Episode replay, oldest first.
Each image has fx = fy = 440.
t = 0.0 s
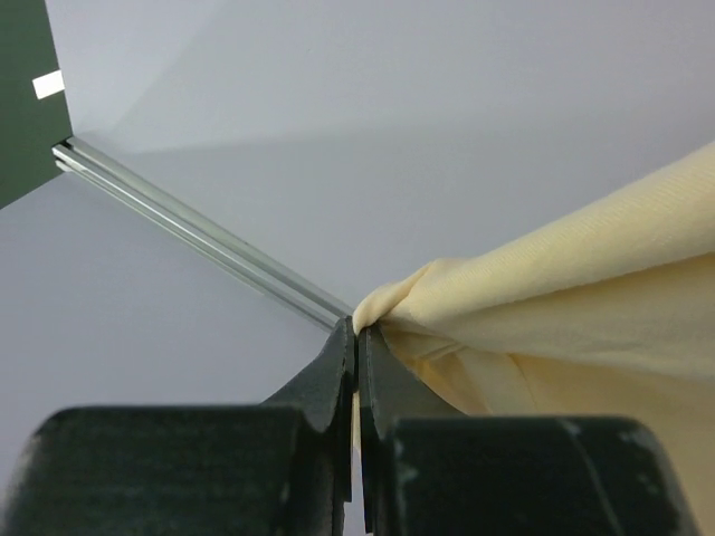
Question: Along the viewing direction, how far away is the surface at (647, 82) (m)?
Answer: approximately 0.249m

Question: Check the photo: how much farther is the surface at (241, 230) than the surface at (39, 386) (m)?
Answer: approximately 0.116m

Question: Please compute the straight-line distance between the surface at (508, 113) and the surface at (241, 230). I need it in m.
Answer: approximately 0.331m

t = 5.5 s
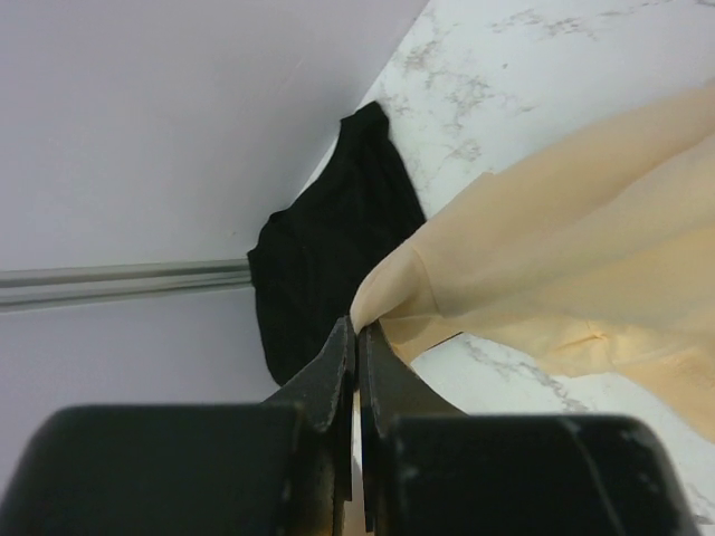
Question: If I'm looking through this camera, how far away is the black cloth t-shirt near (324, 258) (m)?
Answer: approximately 0.441m

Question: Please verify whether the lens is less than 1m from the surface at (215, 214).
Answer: yes

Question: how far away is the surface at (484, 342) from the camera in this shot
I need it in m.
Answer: approximately 0.360m

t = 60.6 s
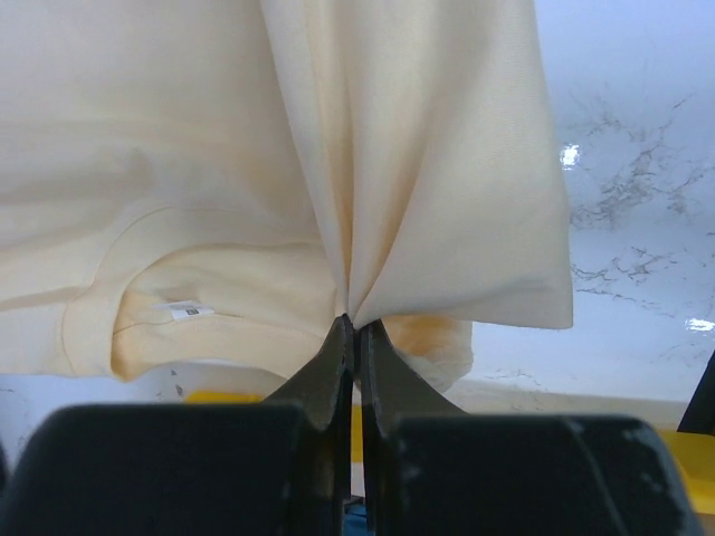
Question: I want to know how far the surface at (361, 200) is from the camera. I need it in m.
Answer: approximately 0.138m

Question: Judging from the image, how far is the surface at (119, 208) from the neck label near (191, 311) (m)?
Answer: approximately 0.070m

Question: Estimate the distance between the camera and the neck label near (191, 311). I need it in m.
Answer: approximately 0.259m

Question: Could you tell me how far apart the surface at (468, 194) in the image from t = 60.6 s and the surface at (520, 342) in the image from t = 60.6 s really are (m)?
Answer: approximately 0.148m

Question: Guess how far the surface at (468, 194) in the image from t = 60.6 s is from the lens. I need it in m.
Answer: approximately 0.143m

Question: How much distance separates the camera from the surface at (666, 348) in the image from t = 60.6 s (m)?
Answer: approximately 0.254m

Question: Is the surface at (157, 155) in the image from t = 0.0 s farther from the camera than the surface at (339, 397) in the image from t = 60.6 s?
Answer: yes

